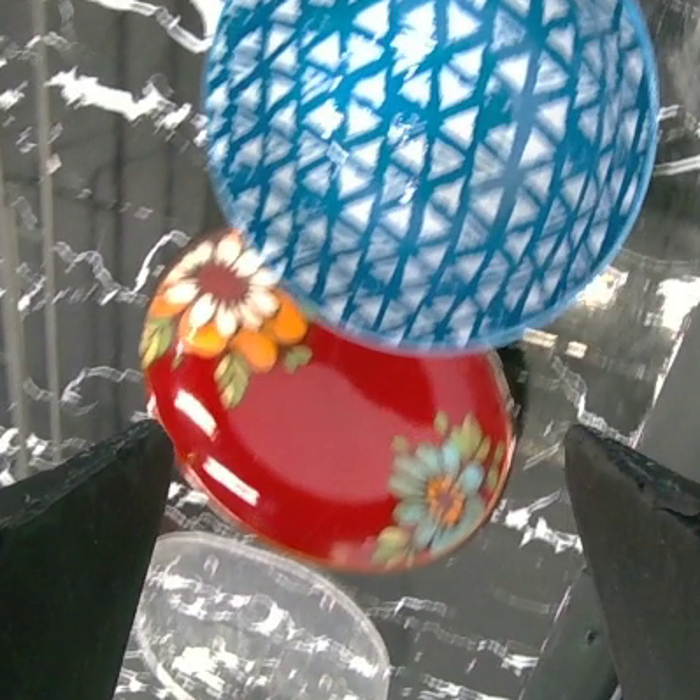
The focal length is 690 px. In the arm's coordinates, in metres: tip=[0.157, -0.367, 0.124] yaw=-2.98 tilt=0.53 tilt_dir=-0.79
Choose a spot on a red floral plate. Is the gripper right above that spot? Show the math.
Red floral plate: at (358, 455)
Where the gripper would land: (432, 339)
Gap right in the image ≈ -0.042 m
Gap up in the image ≈ -0.082 m
Image right, in the arm's axes = (cos(yaw), sin(yaw)) = (cos(-2.98), sin(-2.98)) = (-0.987, -0.161)
Image up, in the arm's axes = (-sin(yaw), cos(yaw)) = (0.161, -0.987)
Move = gap right × image right + gap up × image up = -0.042 × (-0.987, -0.161) + (-0.082) × (0.161, -0.987) = (0.028, 0.088) m
Target = tip + move = (0.157, -0.367) + (0.028, 0.088) = (0.185, -0.279) m
Length of the move = √(0.028² + 0.088²) = 0.092 m
Lined up (within 0.02 m)? 0.092 ≥ 0.02, so no
